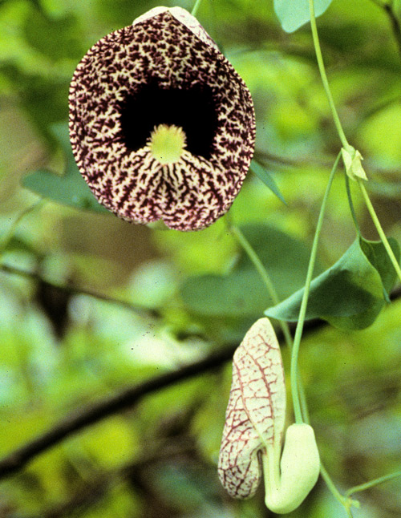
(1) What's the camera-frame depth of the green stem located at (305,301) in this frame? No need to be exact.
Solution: 13 inches
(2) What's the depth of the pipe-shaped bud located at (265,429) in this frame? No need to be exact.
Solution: 13 inches
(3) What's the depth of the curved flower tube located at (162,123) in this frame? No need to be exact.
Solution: 15 inches
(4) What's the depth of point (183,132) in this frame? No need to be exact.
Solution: 15 inches
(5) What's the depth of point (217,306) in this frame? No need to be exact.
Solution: 20 inches
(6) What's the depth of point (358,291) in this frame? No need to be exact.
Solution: 14 inches
